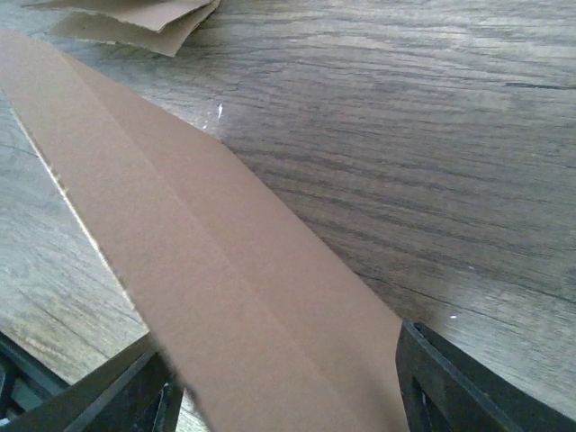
Can you tell how far the point at 452,286 is from the camera? Use centimeters.
18.9
Please compare the point at 476,153 and the point at 63,300 and say which is nearer to the camera.
point at 476,153
Work out how far the point at 31,396 is from the point at 476,153. Use centimeters.
42.2
the point at 31,396 vs the point at 328,25, which is further away
point at 31,396
What's the z-distance of the point at 33,175 from the camera? Use centimeters.
36.6
